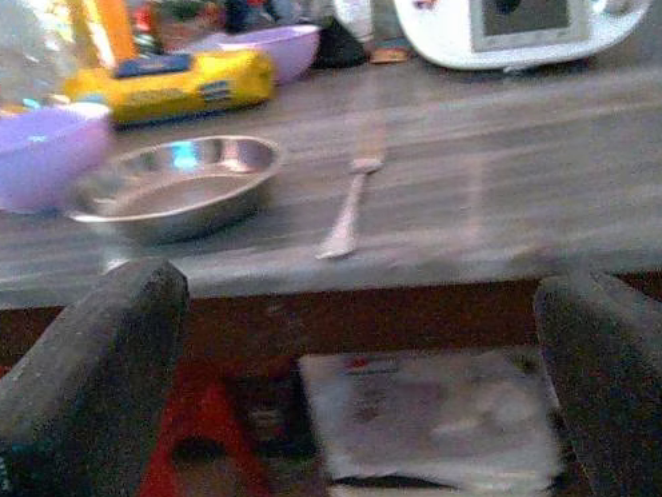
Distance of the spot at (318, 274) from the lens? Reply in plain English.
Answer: Its depth is about 0.302 metres.
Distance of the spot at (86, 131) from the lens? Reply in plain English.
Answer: Its depth is about 0.404 metres.
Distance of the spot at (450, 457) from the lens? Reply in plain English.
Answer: Its depth is about 0.721 metres.
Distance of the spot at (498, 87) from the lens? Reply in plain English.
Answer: Its depth is about 0.582 metres.
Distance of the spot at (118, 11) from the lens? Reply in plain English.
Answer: Its depth is about 0.720 metres.
